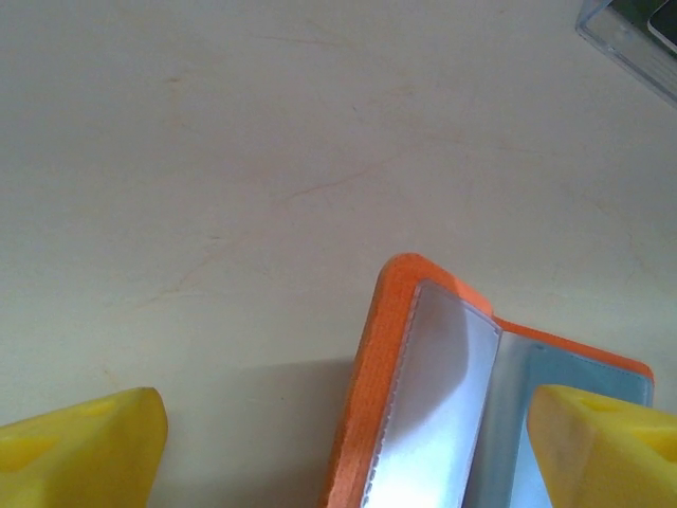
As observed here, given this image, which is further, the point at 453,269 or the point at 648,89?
the point at 648,89

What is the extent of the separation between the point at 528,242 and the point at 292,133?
0.09 meters

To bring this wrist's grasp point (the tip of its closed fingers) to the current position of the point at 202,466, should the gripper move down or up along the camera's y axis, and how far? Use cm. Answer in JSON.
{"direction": "down", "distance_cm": 2.0}

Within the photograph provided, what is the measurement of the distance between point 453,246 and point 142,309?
93mm

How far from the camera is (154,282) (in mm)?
107

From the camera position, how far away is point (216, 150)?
0.12 metres

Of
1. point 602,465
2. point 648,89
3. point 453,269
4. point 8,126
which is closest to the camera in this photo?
point 602,465

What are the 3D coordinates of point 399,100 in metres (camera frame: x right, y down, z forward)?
(0.019, -0.049, 0.133)

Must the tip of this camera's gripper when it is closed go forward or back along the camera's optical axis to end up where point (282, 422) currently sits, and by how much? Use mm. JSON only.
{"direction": "forward", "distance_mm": 19}

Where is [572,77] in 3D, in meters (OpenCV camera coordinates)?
(0.088, -0.066, 0.156)

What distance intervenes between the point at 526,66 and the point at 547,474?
0.436 ft

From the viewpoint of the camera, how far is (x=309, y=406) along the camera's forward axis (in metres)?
0.12

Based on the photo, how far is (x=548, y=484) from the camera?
0.09 meters

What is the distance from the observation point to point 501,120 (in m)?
0.14

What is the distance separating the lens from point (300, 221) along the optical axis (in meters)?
0.12

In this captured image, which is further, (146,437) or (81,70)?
(81,70)

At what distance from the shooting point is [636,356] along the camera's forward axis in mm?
150

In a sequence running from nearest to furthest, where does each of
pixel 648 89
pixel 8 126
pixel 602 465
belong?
pixel 602 465
pixel 8 126
pixel 648 89

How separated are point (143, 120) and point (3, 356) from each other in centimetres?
6.7

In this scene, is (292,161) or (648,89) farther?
(648,89)

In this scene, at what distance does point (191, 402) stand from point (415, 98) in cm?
11.2

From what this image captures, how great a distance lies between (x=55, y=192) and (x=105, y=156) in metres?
0.01

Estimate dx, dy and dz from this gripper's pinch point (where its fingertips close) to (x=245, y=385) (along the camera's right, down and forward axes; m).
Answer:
(-0.026, 0.000, 0.017)

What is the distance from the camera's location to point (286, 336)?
0.12 metres

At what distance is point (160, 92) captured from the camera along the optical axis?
0.370ft

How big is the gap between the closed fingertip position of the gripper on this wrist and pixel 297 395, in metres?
0.03

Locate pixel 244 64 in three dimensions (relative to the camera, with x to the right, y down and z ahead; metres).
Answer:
(-0.027, -0.055, 0.120)
